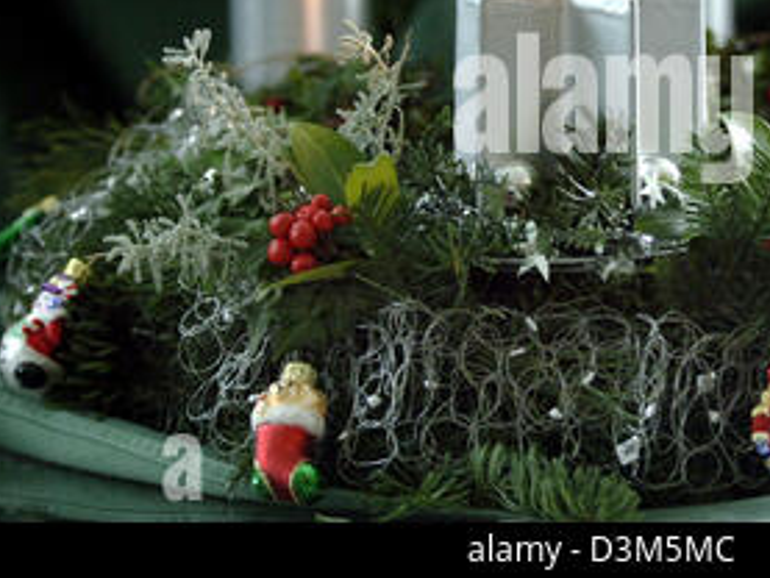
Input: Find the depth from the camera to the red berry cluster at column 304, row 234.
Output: 88.5 cm
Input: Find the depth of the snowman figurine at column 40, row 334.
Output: 97.0 cm
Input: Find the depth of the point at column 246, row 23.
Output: 120.5 cm
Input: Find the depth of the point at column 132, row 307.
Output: 97.9 cm
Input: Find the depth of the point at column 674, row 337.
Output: 89.4 cm
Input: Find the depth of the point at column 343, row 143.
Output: 92.3 cm
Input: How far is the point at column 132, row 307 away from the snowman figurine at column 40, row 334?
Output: 3.2 cm
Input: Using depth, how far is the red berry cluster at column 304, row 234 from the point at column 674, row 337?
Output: 11.9 cm
